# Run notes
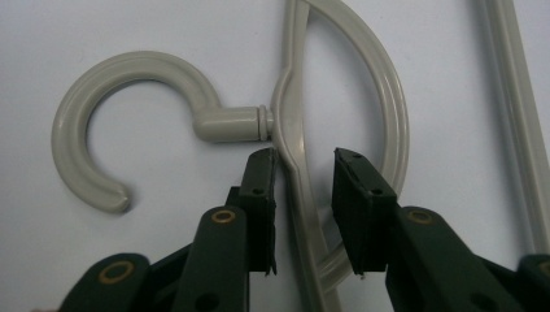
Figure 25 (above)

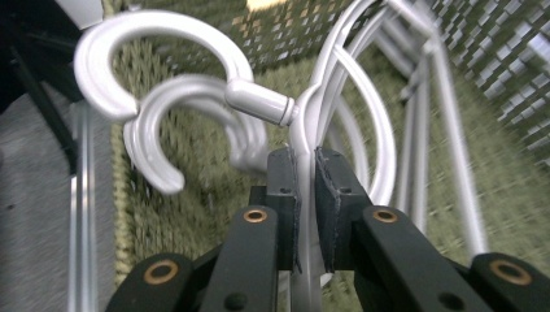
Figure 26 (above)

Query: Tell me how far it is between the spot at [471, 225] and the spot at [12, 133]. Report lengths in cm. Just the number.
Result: 151.8
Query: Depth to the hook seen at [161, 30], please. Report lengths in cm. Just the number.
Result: 10.0
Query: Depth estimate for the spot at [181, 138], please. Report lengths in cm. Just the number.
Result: 22.5
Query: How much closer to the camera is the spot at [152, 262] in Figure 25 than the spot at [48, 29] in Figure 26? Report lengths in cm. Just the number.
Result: 83.7
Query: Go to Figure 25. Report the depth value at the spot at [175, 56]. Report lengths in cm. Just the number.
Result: 11.8
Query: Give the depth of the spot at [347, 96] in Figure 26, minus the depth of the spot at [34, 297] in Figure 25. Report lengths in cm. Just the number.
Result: 15.8
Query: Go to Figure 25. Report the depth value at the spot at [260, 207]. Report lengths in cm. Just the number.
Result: 7.1
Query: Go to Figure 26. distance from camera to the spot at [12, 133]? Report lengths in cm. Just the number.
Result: 112.2
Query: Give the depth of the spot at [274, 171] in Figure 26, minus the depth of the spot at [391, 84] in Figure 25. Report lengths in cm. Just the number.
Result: -2.7
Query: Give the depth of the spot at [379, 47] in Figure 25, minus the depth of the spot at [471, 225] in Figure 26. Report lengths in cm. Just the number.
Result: -7.6
